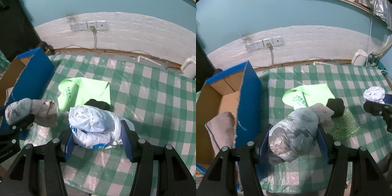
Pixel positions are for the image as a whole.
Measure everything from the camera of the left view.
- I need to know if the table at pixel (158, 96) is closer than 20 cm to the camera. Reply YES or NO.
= NO
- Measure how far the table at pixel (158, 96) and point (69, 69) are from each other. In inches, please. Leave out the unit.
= 12.0
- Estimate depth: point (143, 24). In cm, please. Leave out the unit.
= 50.3
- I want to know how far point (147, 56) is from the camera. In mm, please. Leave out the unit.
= 754
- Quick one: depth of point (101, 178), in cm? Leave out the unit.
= 17.2
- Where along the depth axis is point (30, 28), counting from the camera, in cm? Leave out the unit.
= 67.3
